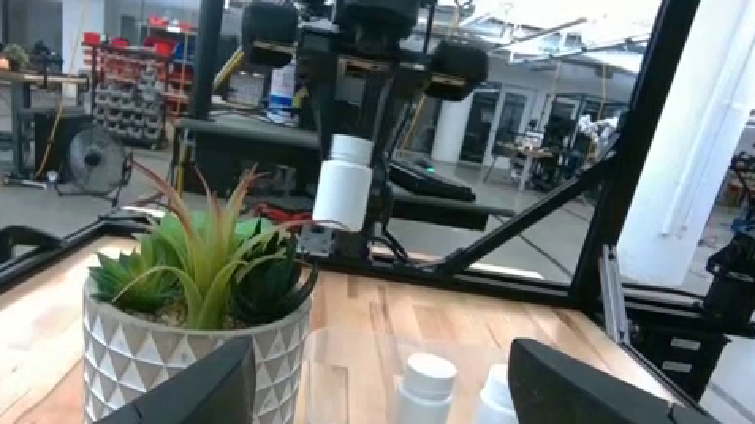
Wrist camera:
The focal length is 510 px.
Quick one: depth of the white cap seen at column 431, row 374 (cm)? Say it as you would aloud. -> thirty-seven centimetres
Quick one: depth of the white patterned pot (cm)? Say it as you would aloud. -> twenty-six centimetres
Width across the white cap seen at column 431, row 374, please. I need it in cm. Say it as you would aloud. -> three centimetres
